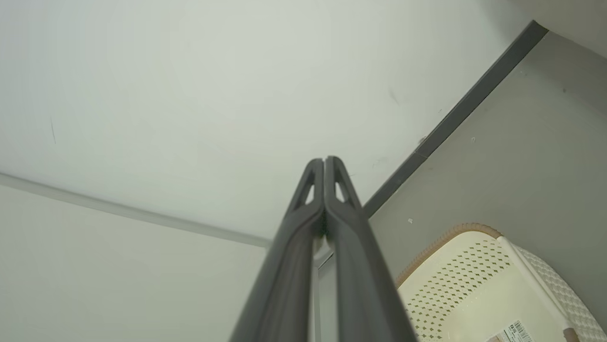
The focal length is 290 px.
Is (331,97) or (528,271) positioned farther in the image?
(331,97)

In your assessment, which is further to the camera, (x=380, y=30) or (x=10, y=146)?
(x=10, y=146)

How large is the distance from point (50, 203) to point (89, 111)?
0.942 feet

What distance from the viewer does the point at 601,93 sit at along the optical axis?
42.7cm

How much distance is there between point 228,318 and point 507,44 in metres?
0.883

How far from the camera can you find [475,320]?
50.2 centimetres

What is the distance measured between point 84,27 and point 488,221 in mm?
824

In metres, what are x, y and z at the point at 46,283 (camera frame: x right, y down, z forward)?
(-0.556, 0.243, 0.627)

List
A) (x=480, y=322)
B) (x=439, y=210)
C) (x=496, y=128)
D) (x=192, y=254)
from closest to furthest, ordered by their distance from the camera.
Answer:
1. (x=480, y=322)
2. (x=496, y=128)
3. (x=439, y=210)
4. (x=192, y=254)

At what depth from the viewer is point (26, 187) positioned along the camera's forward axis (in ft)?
2.311

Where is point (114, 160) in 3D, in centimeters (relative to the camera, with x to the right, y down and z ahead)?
(-46.8, -2.6, 72.1)

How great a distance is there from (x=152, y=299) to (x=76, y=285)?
0.539 ft

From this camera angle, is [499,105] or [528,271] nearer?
[528,271]

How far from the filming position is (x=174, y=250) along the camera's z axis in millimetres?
799

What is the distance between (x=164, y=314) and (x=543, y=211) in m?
0.809

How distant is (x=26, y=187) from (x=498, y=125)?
43.40 inches

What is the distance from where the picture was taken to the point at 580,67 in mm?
465

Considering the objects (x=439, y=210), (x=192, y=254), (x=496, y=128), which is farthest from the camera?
(x=192, y=254)

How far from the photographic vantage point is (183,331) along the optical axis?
0.696 m

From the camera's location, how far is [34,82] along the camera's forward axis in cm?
56.7

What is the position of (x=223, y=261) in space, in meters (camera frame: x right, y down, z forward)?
(-0.227, 0.257, 0.844)

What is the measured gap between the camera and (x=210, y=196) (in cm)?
82.4

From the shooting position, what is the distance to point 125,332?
25.36 inches
